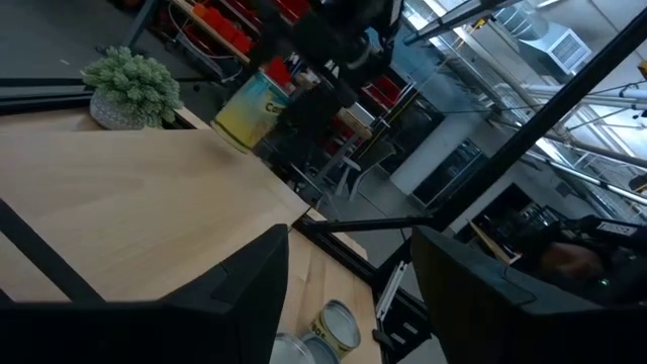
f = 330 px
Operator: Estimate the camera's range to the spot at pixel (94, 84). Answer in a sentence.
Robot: Its depth is about 0.54 m.
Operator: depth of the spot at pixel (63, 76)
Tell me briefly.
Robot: Close to 2.21 m.
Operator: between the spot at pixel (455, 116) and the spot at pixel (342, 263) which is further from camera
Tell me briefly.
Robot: the spot at pixel (455, 116)
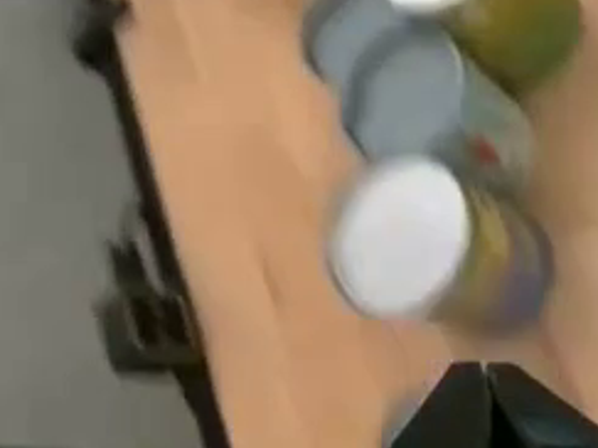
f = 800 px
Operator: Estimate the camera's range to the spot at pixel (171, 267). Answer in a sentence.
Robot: Its depth is about 0.52 m.
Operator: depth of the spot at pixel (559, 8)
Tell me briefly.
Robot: Close to 0.36 m.
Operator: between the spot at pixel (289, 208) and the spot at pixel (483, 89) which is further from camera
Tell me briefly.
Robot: the spot at pixel (289, 208)
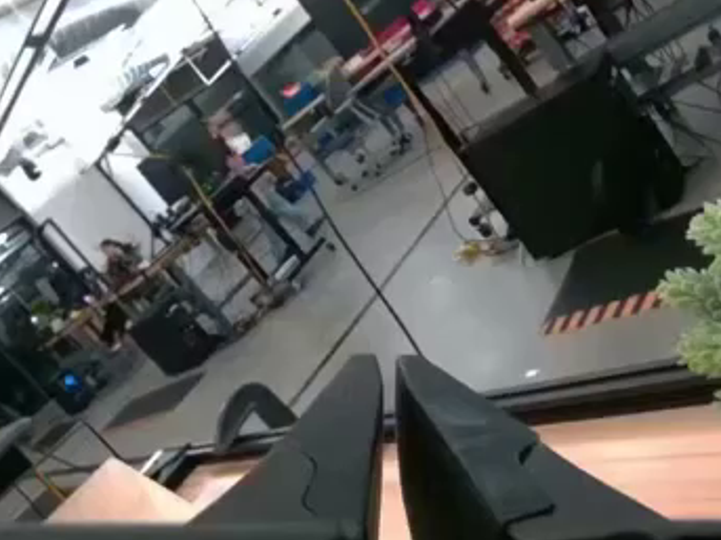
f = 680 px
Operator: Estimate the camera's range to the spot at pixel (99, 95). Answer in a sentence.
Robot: Its depth is about 4.86 m.
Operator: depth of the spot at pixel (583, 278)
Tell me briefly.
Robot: Close to 2.42 m.
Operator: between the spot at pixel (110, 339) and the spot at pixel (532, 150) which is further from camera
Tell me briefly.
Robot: the spot at pixel (110, 339)
